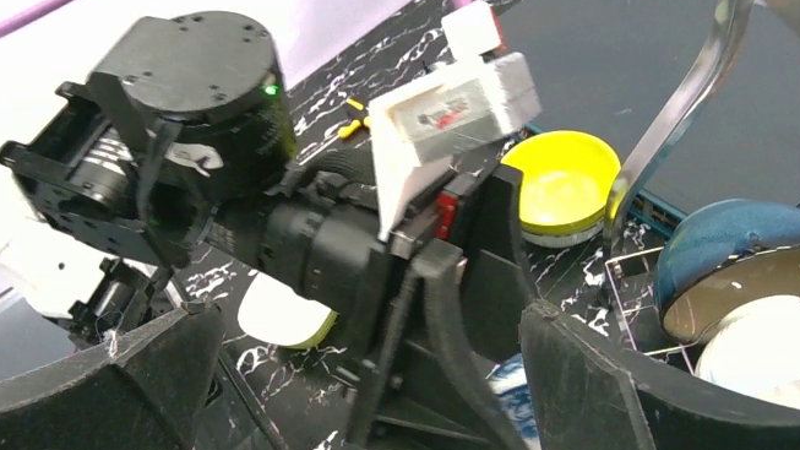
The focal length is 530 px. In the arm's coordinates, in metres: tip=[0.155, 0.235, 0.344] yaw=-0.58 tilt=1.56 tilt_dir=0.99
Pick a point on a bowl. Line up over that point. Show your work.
Bowl: pixel (750, 250)
Where the gripper would land: (444, 425)
Gap right in the picture ≈ 0.173 m
Gap up in the picture ≈ 0.111 m
Picture right, in the arm's axes = (cos(yaw), sin(yaw)) = (cos(-0.58), sin(-0.58)) = (0.836, -0.548)
Picture up, in the arm's axes = (-sin(yaw), cos(yaw)) = (0.548, 0.836)
Move = gap right * picture right + gap up * picture up = 0.173 * (0.836, -0.548) + 0.111 * (0.548, 0.836) = (0.205, -0.002) m
New position = tip + move = (0.155, 0.235) + (0.205, -0.002) = (0.360, 0.233) m
Length of the move = sqrt(0.205^2 + (-0.002)^2) = 0.205 m
Lined up before the move (within 0.02 m)? 0.205 >= 0.02, so no
